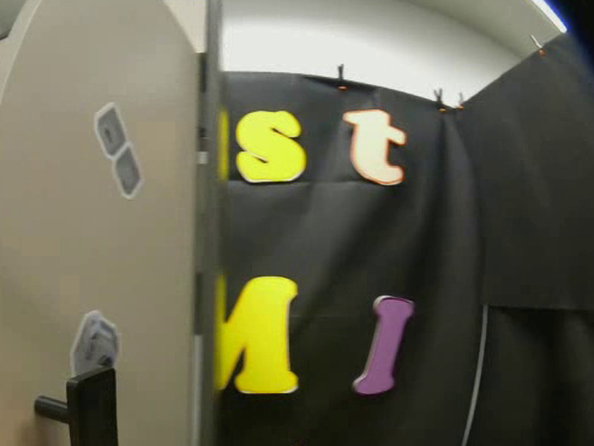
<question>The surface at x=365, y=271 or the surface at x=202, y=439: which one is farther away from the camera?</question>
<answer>In terms of distance to the camera, between the surface at x=365, y=271 and the surface at x=202, y=439 the larger belongs to the surface at x=365, y=271.</answer>
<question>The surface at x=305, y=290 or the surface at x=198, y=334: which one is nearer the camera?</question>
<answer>Of the surface at x=305, y=290 and the surface at x=198, y=334, the camera is closer to the surface at x=198, y=334.</answer>
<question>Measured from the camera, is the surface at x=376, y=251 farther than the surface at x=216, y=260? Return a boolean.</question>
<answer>True</answer>
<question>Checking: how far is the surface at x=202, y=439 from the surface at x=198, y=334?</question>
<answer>The surface at x=202, y=439 and the surface at x=198, y=334 sit about 12.1 cm from each other.</answer>
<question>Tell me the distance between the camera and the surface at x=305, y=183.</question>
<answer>Seen from the camera, the surface at x=305, y=183 lies at a depth of 94.8 cm.</answer>
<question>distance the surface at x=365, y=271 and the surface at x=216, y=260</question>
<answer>The straight-line distance between the surface at x=365, y=271 and the surface at x=216, y=260 is 64.3 cm.</answer>
